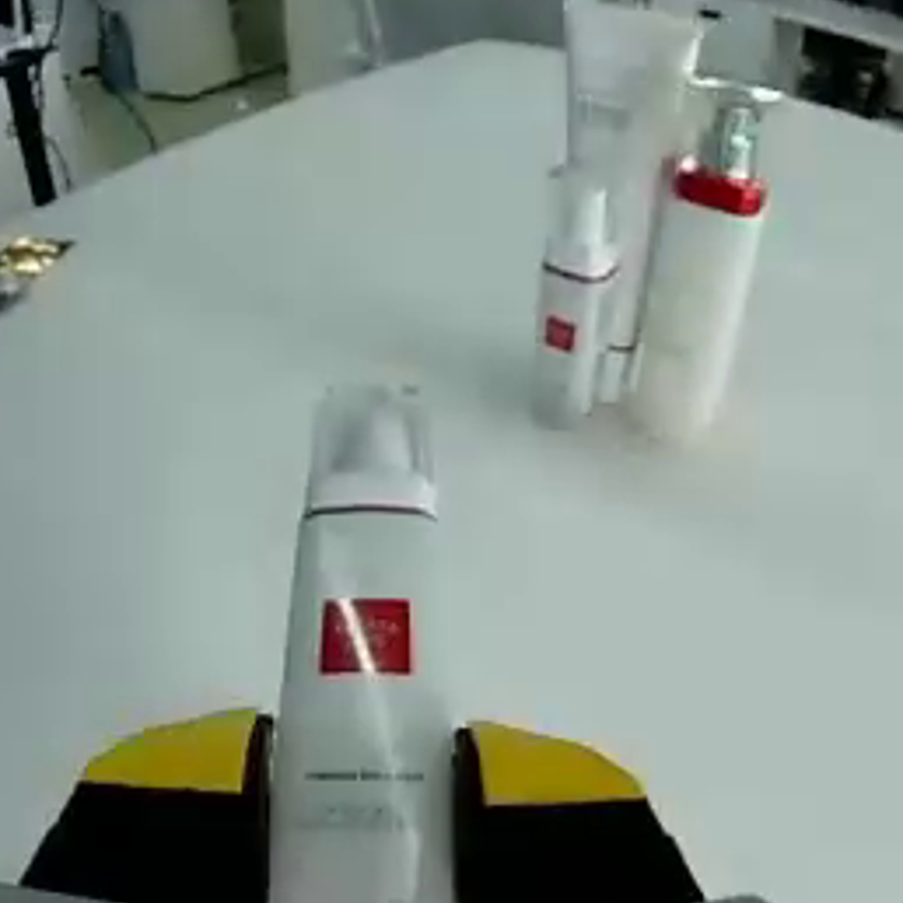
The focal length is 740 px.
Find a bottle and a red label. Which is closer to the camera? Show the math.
Bottle: pixel (712, 215), depth: about 25.7 cm
Red label: pixel (362, 628), depth: about 11.5 cm
Depths: 11.5 < 25.7
Closer: red label
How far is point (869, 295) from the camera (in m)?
0.43
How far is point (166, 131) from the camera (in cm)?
314.6
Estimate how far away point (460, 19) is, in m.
1.16
